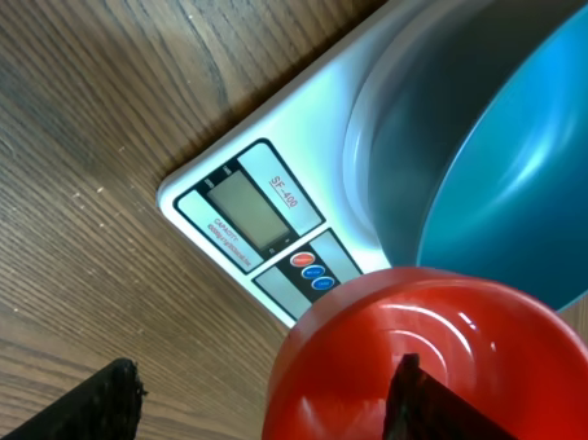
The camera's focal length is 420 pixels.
Fingertips to the bowl at [556, 168], what's the distance? Round it. 0.23m
